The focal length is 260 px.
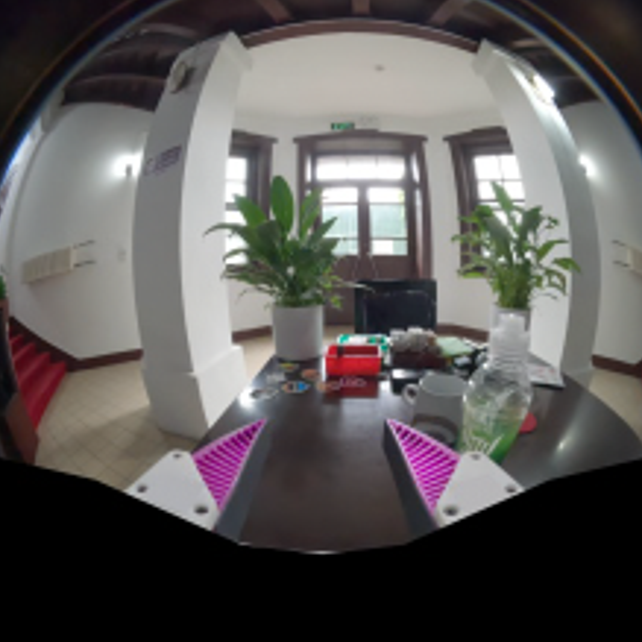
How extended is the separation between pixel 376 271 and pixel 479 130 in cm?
284.8

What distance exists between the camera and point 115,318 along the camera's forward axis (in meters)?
2.53

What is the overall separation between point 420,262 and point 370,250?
759 millimetres

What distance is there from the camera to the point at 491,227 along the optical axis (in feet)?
1.97

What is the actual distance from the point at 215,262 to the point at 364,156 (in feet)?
10.16

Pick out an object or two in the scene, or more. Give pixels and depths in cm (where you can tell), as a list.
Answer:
- white mug (438, 397): 33.0 cm
- clear plastic water bottle (508, 341)
- red box (353, 364): 60.9 cm
- wooden door (367, 206): 348.4 cm
- white pillar (189, 230): 116.7 cm
- dark table (323, 435): 39.6 cm

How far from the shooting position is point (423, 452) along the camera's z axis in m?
0.10

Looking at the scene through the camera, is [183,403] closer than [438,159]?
Yes

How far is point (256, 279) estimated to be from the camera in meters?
0.67

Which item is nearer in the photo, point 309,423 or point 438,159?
point 309,423

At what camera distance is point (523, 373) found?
0.16 metres

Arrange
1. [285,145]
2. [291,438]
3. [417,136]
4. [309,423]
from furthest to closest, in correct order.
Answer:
[285,145] > [417,136] > [309,423] > [291,438]

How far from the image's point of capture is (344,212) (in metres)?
3.57

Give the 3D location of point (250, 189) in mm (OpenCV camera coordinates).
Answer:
(-1094, -2040, 3487)

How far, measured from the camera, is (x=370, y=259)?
3.67 m

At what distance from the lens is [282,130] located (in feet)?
10.23

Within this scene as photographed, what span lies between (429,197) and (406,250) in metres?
0.89

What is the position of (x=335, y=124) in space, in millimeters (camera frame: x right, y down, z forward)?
(209, -2943, 2986)
